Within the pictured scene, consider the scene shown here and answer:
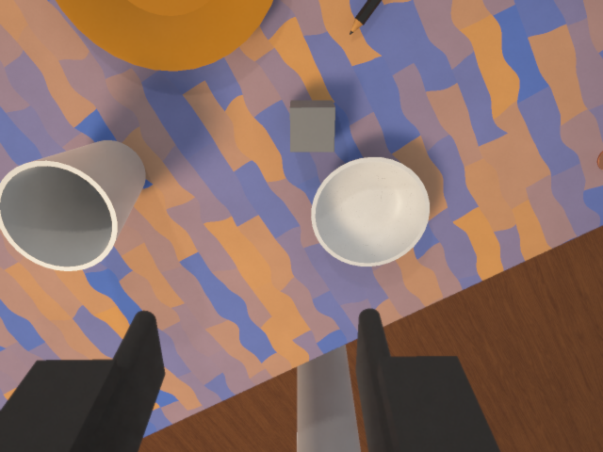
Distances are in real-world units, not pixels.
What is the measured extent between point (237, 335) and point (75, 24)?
272 mm

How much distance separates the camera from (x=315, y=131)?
316 mm

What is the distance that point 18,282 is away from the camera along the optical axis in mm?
397

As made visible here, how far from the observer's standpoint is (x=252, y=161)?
1.165 ft

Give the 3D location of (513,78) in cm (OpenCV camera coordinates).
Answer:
(15.0, -10.4, 33.2)

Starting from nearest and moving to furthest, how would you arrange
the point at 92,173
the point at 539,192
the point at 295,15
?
the point at 92,173, the point at 295,15, the point at 539,192

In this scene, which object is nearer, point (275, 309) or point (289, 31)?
point (289, 31)

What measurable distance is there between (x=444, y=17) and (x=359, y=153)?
0.107 meters

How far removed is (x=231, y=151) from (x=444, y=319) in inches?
52.06

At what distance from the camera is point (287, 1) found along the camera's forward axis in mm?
311

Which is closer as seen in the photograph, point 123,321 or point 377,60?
point 377,60

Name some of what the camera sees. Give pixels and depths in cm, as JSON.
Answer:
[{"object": "cube", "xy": [312, 126], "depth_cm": 31.4}, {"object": "bowl", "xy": [370, 211], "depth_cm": 36.8}, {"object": "cup", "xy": [69, 205], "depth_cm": 33.2}]

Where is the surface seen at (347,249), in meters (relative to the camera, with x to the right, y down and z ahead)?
(0.036, 0.018, 0.368)

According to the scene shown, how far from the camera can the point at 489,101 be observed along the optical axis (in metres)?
0.338

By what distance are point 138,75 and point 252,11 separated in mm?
94

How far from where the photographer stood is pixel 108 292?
40.1cm

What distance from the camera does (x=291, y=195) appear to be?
0.366 m

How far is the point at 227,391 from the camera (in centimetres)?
44.6
